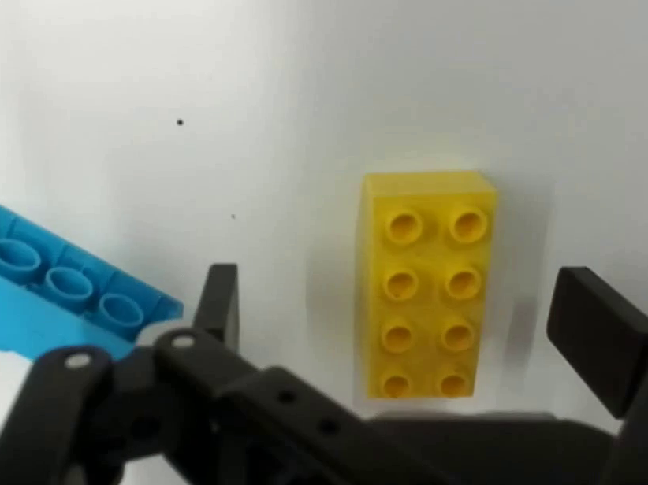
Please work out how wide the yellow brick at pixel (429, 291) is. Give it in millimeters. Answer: approximately 33 millimeters
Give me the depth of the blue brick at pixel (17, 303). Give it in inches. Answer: approximately 5.9 inches
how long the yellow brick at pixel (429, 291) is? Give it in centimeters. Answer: approximately 6.6 centimeters
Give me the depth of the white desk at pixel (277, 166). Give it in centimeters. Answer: approximately 16.5 centimeters
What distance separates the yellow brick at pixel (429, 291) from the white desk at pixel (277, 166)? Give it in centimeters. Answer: approximately 5.5 centimeters
